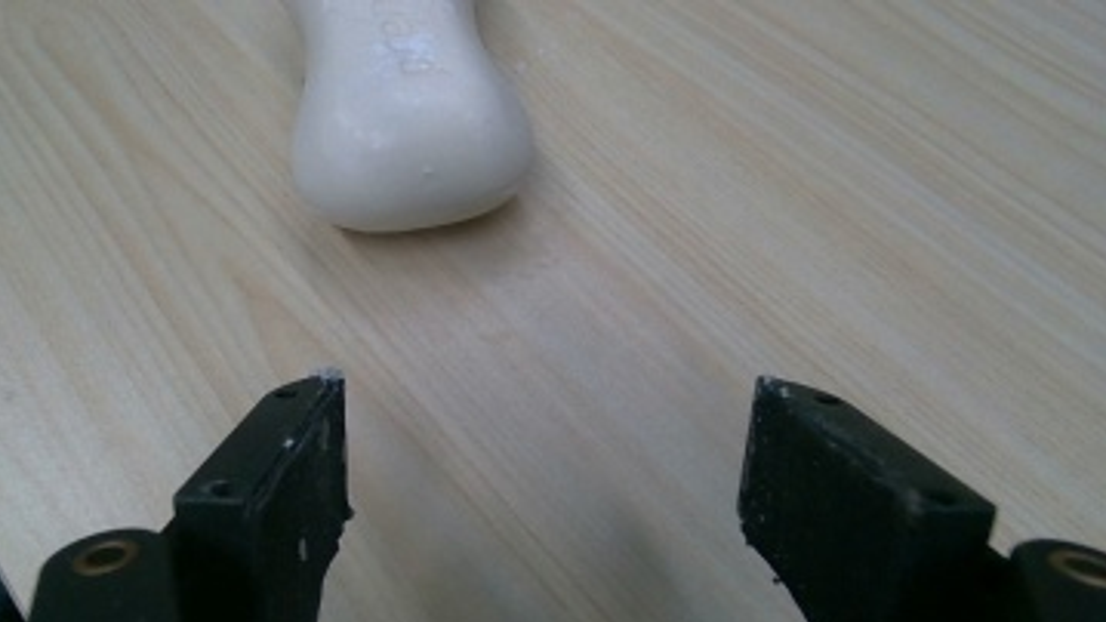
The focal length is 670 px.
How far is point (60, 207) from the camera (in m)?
0.155
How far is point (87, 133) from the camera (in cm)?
16.4
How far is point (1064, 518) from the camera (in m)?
0.132
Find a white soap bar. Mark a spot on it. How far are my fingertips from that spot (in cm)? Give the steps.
Where the fingertips would meet: pixel (531, 420), depth ≈ 11.2 cm
White soap bar: pixel (414, 149), depth ≈ 13.0 cm
Forward = object depth − fingertip depth = 13.0 − 11.2 = 1.8 cm
Right of the fingertips ≈ -2.1 cm
Down from the fingertips ≈ -5.1 cm
Straight-line distance = √(forward² + right² + down²) = √(1.8² + (-2.1)² + (-5.1)²) = 5.8 cm
